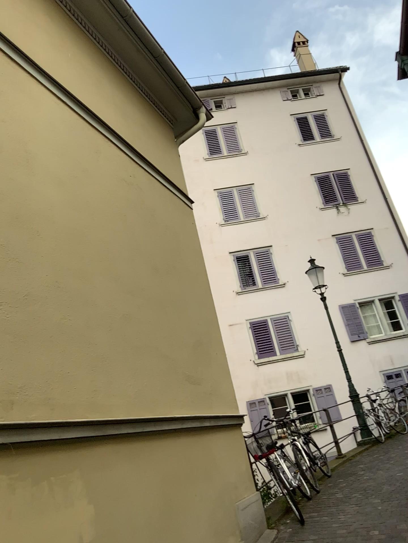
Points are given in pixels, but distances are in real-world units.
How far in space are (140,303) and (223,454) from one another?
1.82 m

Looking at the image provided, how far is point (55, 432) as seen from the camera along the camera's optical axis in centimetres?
259

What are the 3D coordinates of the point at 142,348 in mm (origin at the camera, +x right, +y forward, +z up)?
(-531, 3869, -664)

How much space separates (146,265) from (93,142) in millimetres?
1284

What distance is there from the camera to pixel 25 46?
12.5 feet

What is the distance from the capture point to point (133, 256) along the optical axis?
4.29 m

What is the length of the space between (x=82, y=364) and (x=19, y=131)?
1770mm

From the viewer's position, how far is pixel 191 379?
14.9ft

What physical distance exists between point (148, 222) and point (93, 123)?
114 cm

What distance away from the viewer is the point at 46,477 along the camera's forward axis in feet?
8.11

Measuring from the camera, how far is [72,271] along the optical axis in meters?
3.35

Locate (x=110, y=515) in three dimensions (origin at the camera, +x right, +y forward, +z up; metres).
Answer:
(-0.58, 2.82, -1.52)

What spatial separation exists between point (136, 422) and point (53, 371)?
832 mm

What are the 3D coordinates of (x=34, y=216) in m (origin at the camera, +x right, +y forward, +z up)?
(-1.19, 3.17, 0.38)

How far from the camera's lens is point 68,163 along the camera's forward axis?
3.79 metres

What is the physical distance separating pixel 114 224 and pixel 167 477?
2.19 metres

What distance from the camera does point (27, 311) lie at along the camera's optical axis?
279 centimetres

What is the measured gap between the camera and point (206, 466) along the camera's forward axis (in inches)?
164
